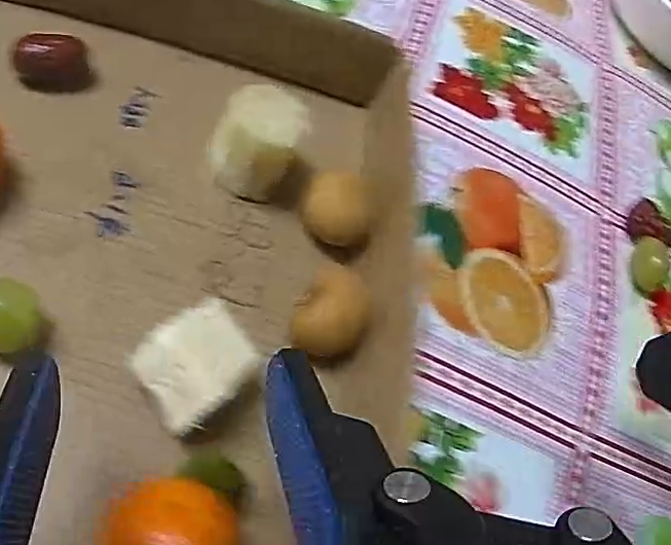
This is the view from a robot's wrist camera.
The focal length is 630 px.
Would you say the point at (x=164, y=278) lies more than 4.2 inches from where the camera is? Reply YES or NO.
YES
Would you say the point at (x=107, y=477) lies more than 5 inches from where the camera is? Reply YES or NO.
YES
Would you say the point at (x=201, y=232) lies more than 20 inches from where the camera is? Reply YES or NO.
NO
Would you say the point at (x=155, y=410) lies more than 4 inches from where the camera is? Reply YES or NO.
YES
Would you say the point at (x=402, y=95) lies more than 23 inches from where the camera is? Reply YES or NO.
NO
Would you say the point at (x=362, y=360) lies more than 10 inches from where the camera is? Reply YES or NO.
NO
